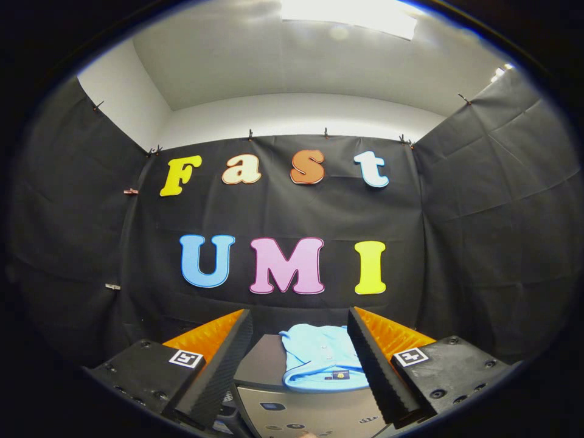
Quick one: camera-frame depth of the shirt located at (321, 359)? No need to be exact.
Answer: ~312 millimetres
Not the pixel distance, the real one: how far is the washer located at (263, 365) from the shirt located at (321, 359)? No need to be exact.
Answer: ~127 millimetres
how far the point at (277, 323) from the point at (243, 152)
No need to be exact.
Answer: ~1125 millimetres
